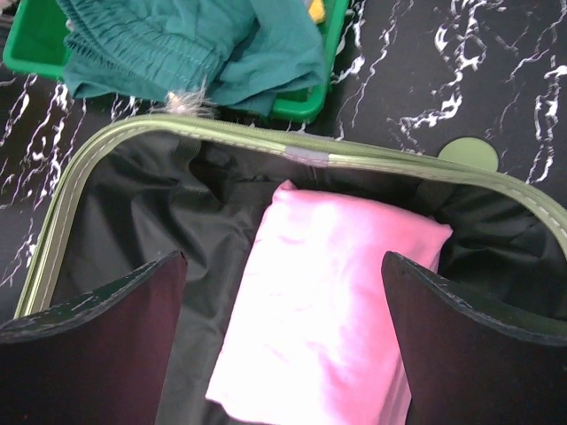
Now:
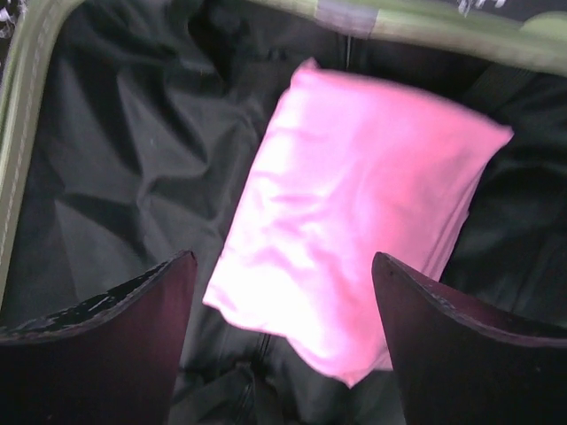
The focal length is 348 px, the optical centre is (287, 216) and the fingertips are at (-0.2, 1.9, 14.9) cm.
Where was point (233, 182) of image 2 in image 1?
[229, 283]
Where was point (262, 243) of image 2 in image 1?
[258, 337]
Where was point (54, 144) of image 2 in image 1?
[77, 261]
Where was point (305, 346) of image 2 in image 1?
out of view
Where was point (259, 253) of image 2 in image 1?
[255, 347]
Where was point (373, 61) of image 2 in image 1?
[334, 182]
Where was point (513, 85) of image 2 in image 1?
[442, 194]
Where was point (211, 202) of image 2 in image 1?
[211, 302]
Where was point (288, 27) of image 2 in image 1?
[266, 161]
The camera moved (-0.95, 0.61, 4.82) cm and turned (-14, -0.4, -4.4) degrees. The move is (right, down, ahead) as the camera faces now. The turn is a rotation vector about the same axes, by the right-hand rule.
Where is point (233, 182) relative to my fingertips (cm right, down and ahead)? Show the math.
Match in image 1: (229, 283)
Lens distortion: small
With the camera's turn undone = (229, 283) rotated by (14, 0.4, 4.4) degrees = (231, 193)
Shift in y = 193 − 182 = 11 px
Pixels from centre = 193 − 216 = -23 px
Depth = (focal length × move down − pixels from centre × move ahead) ÷ shift = (348 × 0.61 − (-23) × 4.82) ÷ 11 = (212.28 − (-110.86)) ÷ 11 = 323.14 ÷ 11 = 29.4 cm
Right of the camera = (x − centre x) × depth ÷ focal length = (233 − 287) × 29.4 ÷ 348 = -4.6 cm
Down from the camera = (y − centre y) × depth ÷ focal length = (182 − 216) × 29.4 ÷ 348 = -2.9 cm
From the fingertips = (right, down, depth) − fingertips = (-4.6, -2.9, 29.4) − (-0.2, 1.9, 14.9) = (-4.4, -4.8, 14.5) cm
Is that point where the fingertips would close? no
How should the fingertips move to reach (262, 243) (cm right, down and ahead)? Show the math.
Match in image 1: (258, 337)
Lens distortion: small
With the camera's turn undone = (258, 337) rotated by (14, 0.4, 4.4) degrees = (256, 245)
Shift in x = 256 − 262 = -6 px, too small to triangulate
Depth ≈ 28.2 cm
Right of the camera = (x − centre x) × depth ÷ focal length = (262 − 287) × 28.2 ÷ 348 = -2.0 cm
Down from the camera = (y − centre y) × depth ÷ focal length = (243 − 216) × 28.2 ÷ 348 = 2.2 cm
From the fingertips = (right, down, depth) − fingertips = (-2.0, 2.2, 28.2) − (-0.2, 1.9, 14.9) = (-1.8, 0.3, 13.3) cm
Is that point where the fingertips would close? no
